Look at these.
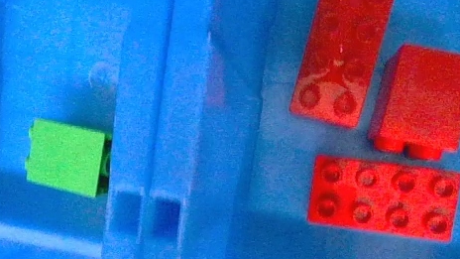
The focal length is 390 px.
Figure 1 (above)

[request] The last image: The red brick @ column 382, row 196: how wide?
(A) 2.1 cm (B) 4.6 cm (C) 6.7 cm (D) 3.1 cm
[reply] (D)
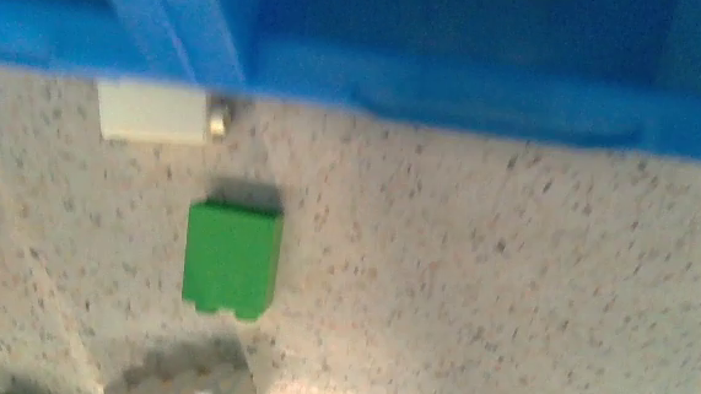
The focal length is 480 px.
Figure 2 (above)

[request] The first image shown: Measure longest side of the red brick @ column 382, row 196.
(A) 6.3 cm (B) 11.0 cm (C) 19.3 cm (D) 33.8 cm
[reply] (A)
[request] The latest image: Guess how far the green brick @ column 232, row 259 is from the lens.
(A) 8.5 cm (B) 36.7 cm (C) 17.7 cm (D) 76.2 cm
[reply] (C)
